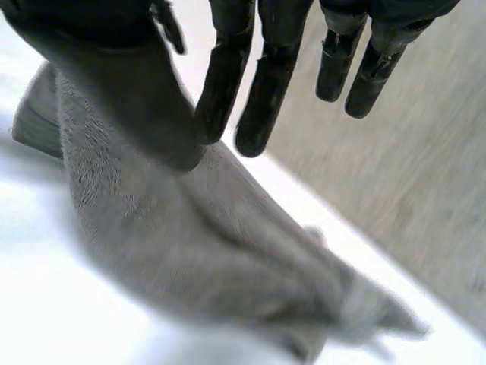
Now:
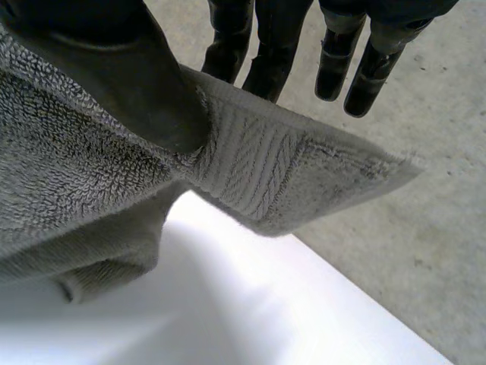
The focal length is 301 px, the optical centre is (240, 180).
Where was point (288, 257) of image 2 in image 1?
[451, 340]
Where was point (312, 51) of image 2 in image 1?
[476, 115]
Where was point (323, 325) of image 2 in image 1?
out of view
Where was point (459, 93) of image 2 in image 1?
out of view
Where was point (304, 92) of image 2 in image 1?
[465, 157]
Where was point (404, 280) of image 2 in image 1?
out of view
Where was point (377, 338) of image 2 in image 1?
out of view
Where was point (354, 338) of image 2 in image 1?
out of view
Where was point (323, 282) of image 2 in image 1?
out of view
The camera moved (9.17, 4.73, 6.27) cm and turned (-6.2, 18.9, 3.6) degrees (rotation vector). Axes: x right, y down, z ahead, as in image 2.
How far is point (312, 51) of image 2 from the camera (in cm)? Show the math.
In image 1: (476, 115)
Lens distortion: small
Without the rotation = (476, 115) rotated by (6.2, -18.9, -3.6) degrees = (344, 84)
Disparity in y = 84 - 51 = 33 px
Pixels from centre = 84 - 180 = -96 px
Depth = (focal length * move down - pixels from centre * move ahead) / disparity = (301 * 4.73 - (-96) * 6.27) / 33 = (1423.73 - (-601.92)) / 33 = 2025.65 / 33 = 61.4 cm
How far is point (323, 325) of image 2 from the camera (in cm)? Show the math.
In image 1: out of view, so can't triangulate
Depth ~ 42.3 cm
